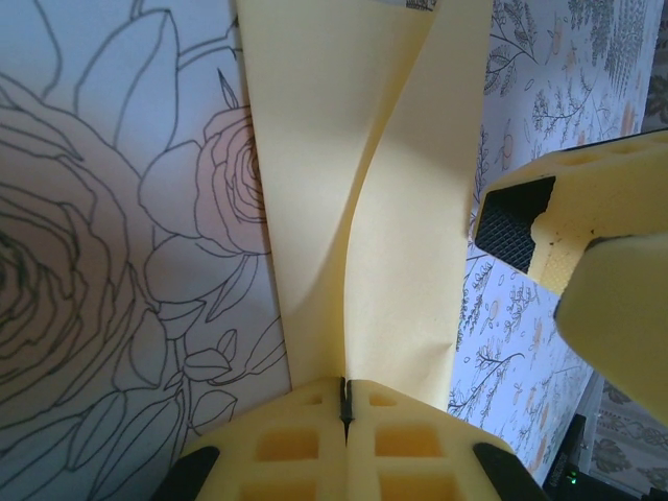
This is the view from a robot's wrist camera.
**Find the depth of point (245, 231). I need it in centimetres. A rough figure will do.**
Point (245, 231) sits about 7 cm away.

**the paper plane @ (407, 208) further than 20 cm from cam
(yes/no)**
no

**Now determine: point (205, 485) or point (402, 161), which is farther from the camera?**
My answer is point (402, 161).

**which is nearer, point (454, 399) or point (197, 479)**
point (197, 479)

**Depth to point (173, 270), please. I need it in centimetres. A rough figure will do.**
Depth: 6 cm.

**how far away is point (4, 354) from the camera in this shot
I need it in centimetres. A rough figure will do.**
5 cm, roughly.

**If you measured straight from point (205, 485) to the paper plane @ (407, 208) with a ruler, what would you get? I need it in centimetres. A rough figure will do.**
About 7 cm apart.

